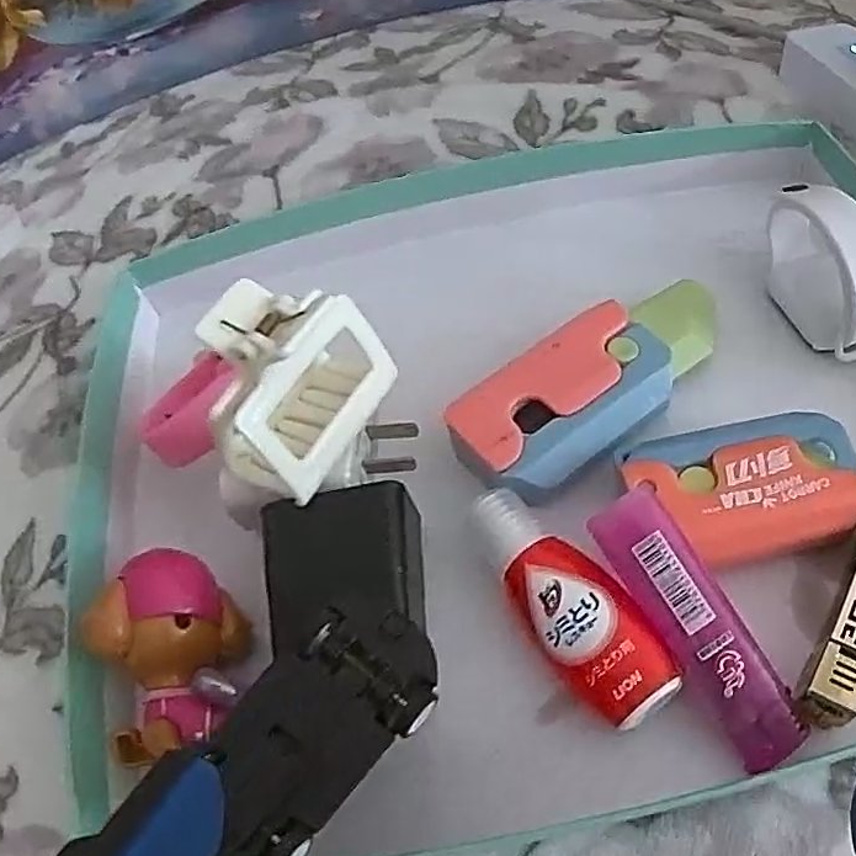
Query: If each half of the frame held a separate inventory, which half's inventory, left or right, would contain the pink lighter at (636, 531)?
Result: right
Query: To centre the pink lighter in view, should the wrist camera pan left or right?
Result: right
